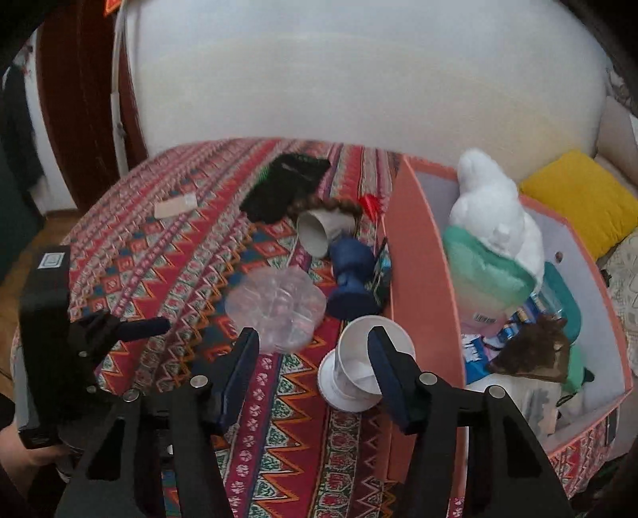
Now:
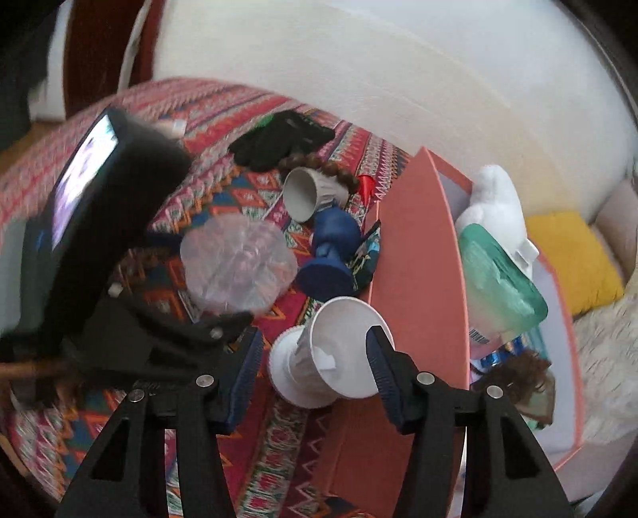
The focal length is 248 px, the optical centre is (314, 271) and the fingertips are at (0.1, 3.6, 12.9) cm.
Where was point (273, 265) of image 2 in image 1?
[306, 303]
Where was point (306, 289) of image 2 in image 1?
[338, 315]
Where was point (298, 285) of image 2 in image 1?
[331, 313]
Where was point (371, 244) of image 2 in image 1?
[382, 260]
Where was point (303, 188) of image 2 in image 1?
[314, 227]
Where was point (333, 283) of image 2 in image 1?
[358, 305]
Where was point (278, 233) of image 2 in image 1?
[303, 274]
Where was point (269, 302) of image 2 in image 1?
[310, 333]
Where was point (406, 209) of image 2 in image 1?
[402, 222]
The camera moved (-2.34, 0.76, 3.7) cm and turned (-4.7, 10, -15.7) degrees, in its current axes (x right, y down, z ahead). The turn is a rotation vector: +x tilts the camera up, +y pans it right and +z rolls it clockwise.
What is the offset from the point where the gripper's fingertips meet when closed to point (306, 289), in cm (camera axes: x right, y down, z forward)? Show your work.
Match in image 1: (338, 315)
Lens distortion: small
With the camera's turn undone = (338, 315) rotated by (4.7, -10, 15.7) degrees = (285, 293)
Disparity in x = 285 - 306 = -21 px
Pixels from centre = 285 - 314 = -29 px
Depth = (focal length · move right - pixels from centre · move ahead) / disparity = (248 · (-2.34) - (-29) · 3.7) / (-21) = (-580.32 - (-107.3)) / (-21) = -473.02 / (-21) = 22.5 cm
Right of the camera = (x - centre x) · depth / focal length = (306 - 314) · 22.5 / 248 = -0.7 cm
Down from the camera = (y - centre y) · depth / focal length = (289 - 271) · 22.5 / 248 = 1.6 cm
Offset = (right, down, depth) - fingertips = (-0.7, 1.6, 22.5) - (0.1, 3.6, 12.9) = (-0.8, -2.0, 9.6) cm
Would the fingertips close on that exact spot? no
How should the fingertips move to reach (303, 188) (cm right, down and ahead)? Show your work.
Match in image 1: (314, 227)
Lens distortion: small
With the camera's turn undone = (314, 227) rotated by (4.7, -10, 15.7) degrees = (286, 201)
Disparity in x = 286 - 303 = -17 px
Pixels from centre = 286 - 314 = -28 px
Depth = (focal length · move right - pixels from centre · move ahead) / disparity = (248 · (-2.34) - (-28) · 3.7) / (-17) = (-580.32 - (-103.6)) / (-17) = -476.72 / (-17) = 28.0 cm
Right of the camera ≈ -1.3 cm
Down from the camera ≈ -9.8 cm
Offset = (right, down, depth) - fingertips = (-1.3, -9.8, 28.0) - (0.1, 3.6, 12.9) = (-1.4, -13.4, 15.1) cm
Would the fingertips close on that exact spot? no
